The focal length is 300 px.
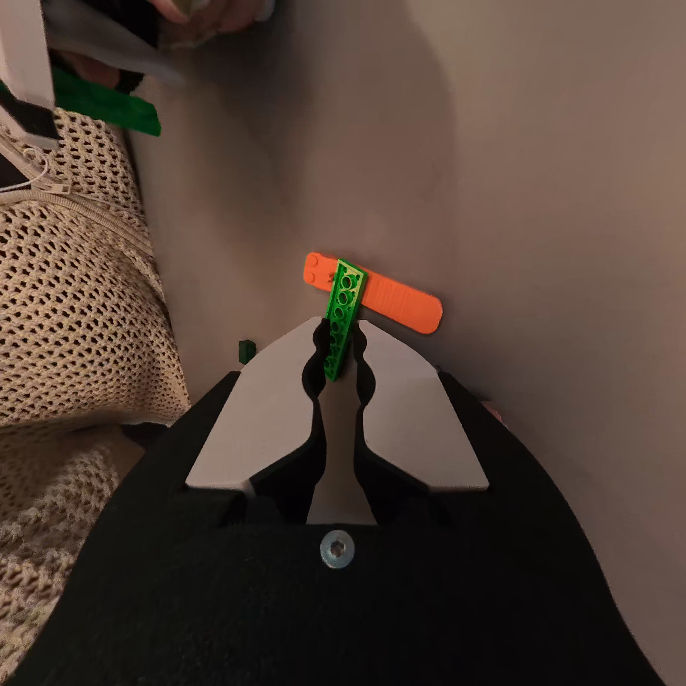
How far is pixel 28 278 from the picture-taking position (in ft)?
0.765

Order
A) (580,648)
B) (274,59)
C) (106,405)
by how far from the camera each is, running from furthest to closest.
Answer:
(106,405) > (274,59) > (580,648)

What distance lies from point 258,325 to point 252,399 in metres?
0.131

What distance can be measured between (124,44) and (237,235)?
4.43 inches

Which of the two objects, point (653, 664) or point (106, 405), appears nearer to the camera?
point (653, 664)

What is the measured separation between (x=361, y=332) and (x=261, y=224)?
0.114 metres

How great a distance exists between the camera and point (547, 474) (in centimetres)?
6.5

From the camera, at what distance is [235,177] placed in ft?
0.631

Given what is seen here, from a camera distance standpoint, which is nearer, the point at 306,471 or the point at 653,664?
the point at 306,471

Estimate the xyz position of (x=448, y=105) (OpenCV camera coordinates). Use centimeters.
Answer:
(3.7, -8.2, 10.3)

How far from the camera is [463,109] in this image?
0.101 m

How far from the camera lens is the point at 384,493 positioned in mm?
71

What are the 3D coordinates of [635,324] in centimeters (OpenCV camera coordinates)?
(8.1, -0.5, 8.3)

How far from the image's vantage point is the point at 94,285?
10.11 inches

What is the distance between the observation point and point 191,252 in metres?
0.254

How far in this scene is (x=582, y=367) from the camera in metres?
0.092

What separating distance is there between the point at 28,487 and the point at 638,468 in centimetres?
37.6

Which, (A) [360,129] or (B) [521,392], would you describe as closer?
(B) [521,392]

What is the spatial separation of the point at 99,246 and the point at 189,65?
0.165m

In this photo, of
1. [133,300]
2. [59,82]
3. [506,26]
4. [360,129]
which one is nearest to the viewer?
[59,82]

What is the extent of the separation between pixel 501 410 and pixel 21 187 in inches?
14.68

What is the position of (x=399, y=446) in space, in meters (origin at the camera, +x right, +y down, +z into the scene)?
(0.014, 0.025, 0.071)

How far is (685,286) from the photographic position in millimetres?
75
